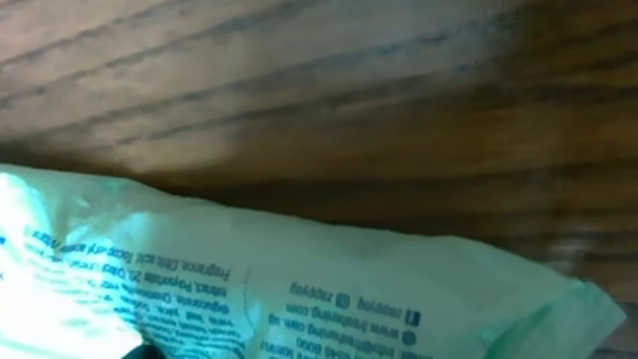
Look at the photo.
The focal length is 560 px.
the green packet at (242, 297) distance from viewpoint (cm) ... 8.4
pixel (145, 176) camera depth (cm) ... 10.4
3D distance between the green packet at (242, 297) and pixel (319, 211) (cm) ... 2.0
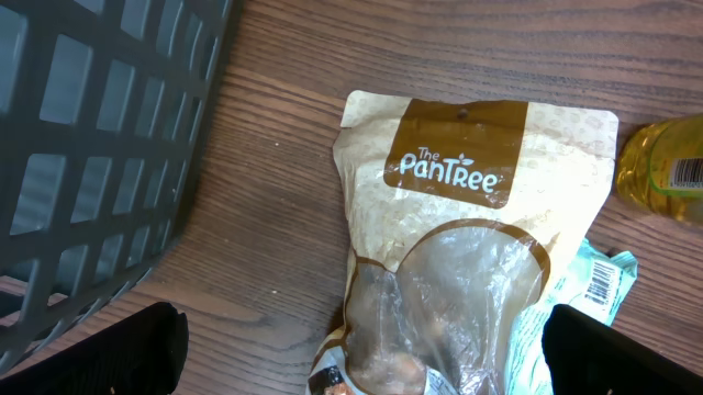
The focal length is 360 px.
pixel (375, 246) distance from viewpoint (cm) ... 20.4
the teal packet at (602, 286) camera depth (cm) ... 21.5
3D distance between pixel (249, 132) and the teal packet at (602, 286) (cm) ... 24.9
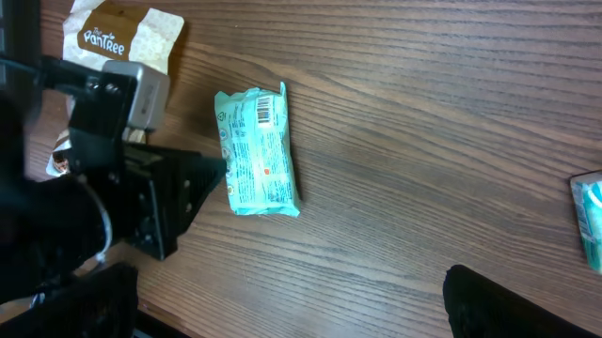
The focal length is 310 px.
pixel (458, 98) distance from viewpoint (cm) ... 25.3
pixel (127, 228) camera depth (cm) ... 20.9
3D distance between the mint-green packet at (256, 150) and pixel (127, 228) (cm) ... 13.1
